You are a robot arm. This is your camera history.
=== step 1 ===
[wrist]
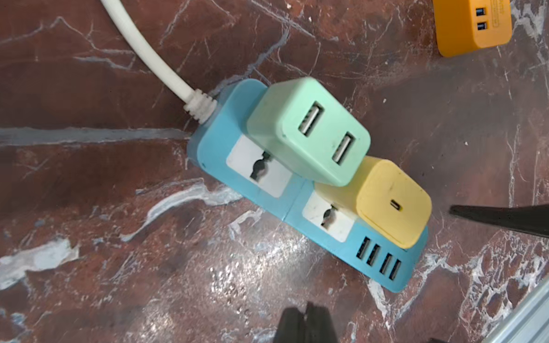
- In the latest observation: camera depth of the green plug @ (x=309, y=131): 0.114 meters.
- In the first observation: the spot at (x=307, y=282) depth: 0.210 meters.
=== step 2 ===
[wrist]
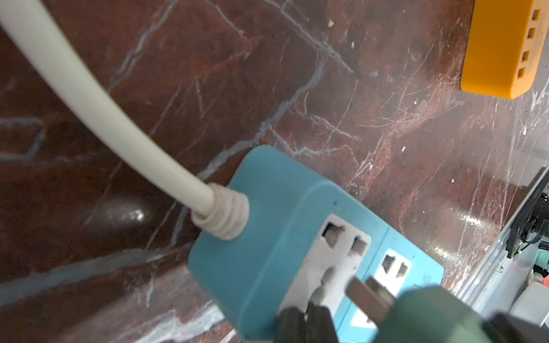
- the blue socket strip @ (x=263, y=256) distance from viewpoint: 0.087 meters.
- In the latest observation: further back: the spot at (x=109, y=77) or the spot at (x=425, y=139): The spot at (x=425, y=139).
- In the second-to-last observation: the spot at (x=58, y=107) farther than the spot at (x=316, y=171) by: 0.030 meters.
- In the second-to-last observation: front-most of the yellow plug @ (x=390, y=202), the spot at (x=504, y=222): The yellow plug @ (x=390, y=202).
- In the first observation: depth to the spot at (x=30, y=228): 0.153 meters.
